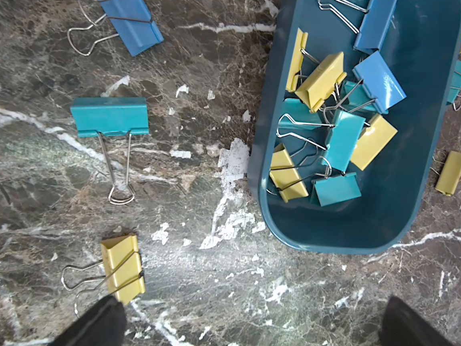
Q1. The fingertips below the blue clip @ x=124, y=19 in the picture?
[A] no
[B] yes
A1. [B] yes

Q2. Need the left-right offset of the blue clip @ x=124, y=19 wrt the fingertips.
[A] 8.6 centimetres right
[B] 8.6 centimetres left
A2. [B] 8.6 centimetres left

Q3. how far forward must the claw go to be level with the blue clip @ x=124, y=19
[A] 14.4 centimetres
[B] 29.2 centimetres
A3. [A] 14.4 centimetres

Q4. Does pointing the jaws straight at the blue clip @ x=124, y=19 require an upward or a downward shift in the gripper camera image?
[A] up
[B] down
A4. [A] up

